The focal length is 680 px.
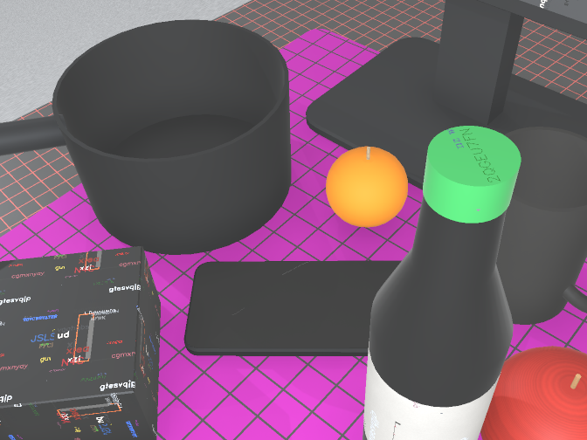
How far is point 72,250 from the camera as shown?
1.690 feet

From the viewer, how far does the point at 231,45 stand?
1.825 feet

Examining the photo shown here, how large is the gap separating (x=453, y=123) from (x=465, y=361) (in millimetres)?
348

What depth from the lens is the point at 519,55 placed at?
2.175 ft

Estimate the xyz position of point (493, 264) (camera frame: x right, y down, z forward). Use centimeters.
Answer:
(7.4, 1.7, 25.4)

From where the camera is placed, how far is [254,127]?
1.494ft

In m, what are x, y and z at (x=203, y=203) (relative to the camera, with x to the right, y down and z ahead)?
(-0.062, -0.011, 0.472)

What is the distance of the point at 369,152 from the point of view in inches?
19.00

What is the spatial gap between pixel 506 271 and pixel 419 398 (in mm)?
160

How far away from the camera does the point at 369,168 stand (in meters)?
0.48

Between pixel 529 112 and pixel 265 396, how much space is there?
1.113 feet

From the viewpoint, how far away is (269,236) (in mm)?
517

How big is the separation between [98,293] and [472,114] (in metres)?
0.35

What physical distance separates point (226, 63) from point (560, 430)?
1.254 feet

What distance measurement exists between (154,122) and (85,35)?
167.2 cm

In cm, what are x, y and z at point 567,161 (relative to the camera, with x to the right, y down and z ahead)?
(17.1, -3.7, 43.0)

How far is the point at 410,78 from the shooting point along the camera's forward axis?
2.061 feet

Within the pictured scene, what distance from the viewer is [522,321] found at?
450mm
